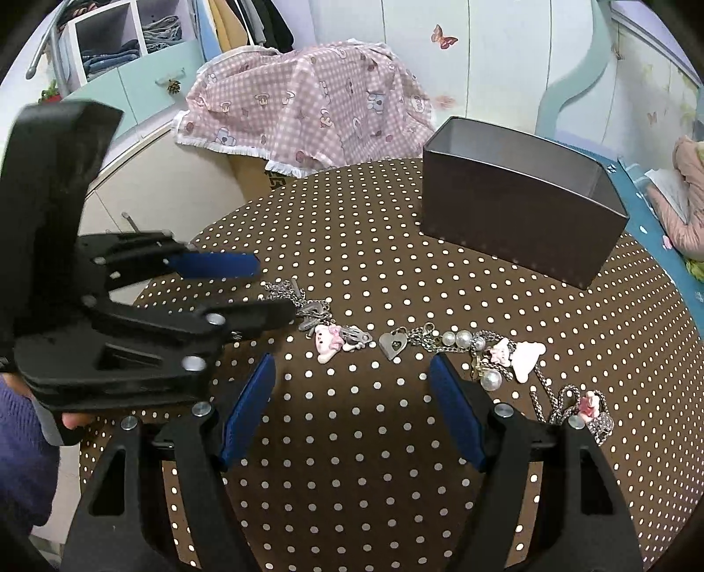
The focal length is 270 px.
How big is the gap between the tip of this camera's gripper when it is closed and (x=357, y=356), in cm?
1.5

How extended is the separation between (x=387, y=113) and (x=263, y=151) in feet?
1.645

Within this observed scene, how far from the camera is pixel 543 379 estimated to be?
115mm

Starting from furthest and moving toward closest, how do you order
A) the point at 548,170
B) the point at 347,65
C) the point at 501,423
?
the point at 347,65 → the point at 548,170 → the point at 501,423

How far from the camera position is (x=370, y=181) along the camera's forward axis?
0.256 meters

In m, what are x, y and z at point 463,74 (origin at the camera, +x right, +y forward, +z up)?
(0.529, 0.913, 1.006)

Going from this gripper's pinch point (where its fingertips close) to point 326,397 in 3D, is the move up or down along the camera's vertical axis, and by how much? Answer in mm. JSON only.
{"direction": "down", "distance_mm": 20}

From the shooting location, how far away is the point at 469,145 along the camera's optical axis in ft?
0.668

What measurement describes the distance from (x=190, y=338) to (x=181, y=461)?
5.3 centimetres

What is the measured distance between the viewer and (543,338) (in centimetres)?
13.1

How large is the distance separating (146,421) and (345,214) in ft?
0.730

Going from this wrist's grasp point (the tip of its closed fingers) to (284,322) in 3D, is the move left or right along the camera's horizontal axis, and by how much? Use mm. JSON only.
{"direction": "left", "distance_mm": 37}

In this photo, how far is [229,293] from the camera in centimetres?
18.6

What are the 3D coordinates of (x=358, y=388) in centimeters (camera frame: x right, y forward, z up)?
(0.4, 13.2, -5.2)

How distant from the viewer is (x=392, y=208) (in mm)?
223

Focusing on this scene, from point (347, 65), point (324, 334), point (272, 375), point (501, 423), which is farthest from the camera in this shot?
point (347, 65)

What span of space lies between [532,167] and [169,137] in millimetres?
918

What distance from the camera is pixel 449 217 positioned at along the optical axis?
174mm

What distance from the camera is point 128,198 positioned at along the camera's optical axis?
1.779 feet

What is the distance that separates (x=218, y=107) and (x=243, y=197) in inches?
16.10

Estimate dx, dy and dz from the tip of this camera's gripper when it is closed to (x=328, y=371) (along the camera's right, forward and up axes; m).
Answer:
(-0.013, 0.011, -0.009)

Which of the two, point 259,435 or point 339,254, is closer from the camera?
point 259,435

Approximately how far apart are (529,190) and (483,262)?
0.208ft

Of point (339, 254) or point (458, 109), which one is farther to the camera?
point (458, 109)

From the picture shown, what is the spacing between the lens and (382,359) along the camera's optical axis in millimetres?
141

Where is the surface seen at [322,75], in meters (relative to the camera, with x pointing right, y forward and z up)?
(-0.079, 0.565, 0.570)

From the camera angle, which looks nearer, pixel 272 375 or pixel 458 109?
pixel 272 375
